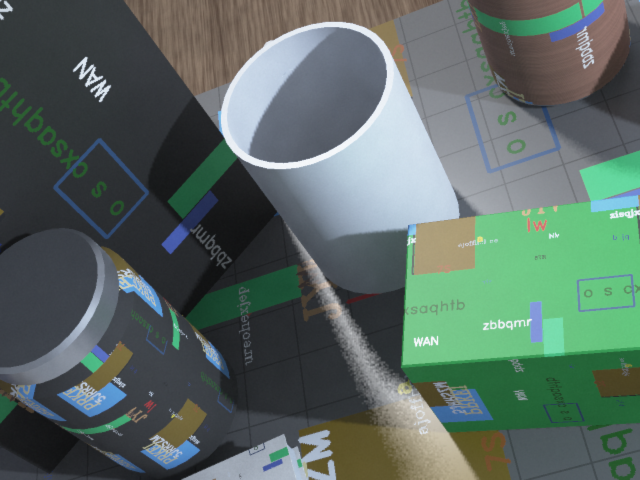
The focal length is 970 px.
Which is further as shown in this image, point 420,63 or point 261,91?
point 420,63

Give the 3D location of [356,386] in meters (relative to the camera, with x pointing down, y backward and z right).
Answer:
(0.070, -0.463, 0.018)

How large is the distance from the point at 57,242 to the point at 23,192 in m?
0.030

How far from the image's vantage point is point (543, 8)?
0.445m

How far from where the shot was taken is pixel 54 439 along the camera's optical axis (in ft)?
1.618

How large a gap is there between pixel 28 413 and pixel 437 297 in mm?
217

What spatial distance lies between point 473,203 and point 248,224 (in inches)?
4.81

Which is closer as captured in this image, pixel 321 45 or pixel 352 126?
pixel 321 45

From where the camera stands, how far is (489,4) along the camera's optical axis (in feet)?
1.490

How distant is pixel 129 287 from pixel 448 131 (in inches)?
8.18

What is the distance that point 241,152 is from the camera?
416mm

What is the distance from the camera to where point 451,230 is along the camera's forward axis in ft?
1.318

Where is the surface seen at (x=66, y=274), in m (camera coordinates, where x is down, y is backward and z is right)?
(0.014, -0.393, -0.103)

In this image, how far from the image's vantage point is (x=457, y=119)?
52.6cm

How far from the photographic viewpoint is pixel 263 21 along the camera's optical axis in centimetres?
186.5

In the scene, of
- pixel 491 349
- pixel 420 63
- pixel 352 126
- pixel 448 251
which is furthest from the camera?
pixel 420 63

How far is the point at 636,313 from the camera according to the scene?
0.353 m

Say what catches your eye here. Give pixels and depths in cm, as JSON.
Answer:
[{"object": "jar", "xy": [109, 356], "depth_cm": 38.9}]
